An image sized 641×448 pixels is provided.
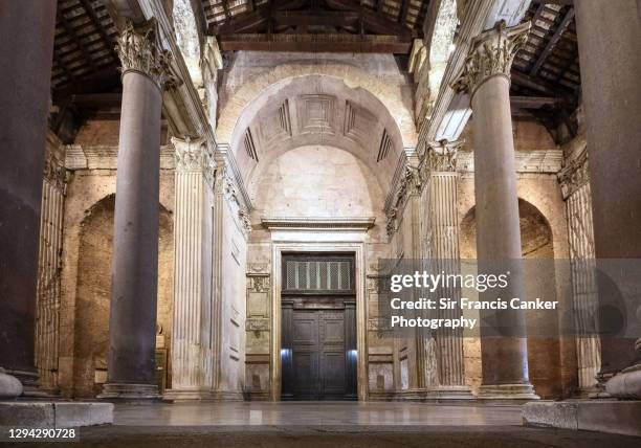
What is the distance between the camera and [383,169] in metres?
19.8

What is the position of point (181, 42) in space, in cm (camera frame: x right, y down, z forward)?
(-290, -380, 1399)

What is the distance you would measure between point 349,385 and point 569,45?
11514 millimetres

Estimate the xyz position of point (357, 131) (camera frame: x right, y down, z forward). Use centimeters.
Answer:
(109, -272, 1964)

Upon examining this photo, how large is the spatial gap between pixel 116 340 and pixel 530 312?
11991mm

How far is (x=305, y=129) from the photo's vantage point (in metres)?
20.1

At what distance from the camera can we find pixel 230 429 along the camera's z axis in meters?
3.55

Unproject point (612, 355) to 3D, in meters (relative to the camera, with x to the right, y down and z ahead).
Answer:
(1.90, 0.86, 4.36)

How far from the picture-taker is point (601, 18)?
15.5ft

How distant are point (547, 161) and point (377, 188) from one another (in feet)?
19.7

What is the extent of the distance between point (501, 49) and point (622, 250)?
5911mm

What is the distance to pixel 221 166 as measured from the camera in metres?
15.5

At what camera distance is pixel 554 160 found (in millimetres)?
16500

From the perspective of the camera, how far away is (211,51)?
608 inches

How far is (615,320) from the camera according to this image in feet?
14.0

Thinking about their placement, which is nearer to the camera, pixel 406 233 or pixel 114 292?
pixel 114 292

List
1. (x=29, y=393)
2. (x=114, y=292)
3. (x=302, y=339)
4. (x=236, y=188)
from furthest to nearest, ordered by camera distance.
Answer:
1. (x=302, y=339)
2. (x=236, y=188)
3. (x=114, y=292)
4. (x=29, y=393)

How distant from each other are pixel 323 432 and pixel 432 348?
37.0 feet

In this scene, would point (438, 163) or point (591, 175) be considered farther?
point (438, 163)

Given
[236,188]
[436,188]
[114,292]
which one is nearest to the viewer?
[114,292]

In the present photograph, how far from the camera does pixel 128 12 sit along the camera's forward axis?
29.9 feet

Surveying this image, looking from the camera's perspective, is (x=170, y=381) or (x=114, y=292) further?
(x=170, y=381)

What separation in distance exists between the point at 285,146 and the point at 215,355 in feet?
27.1
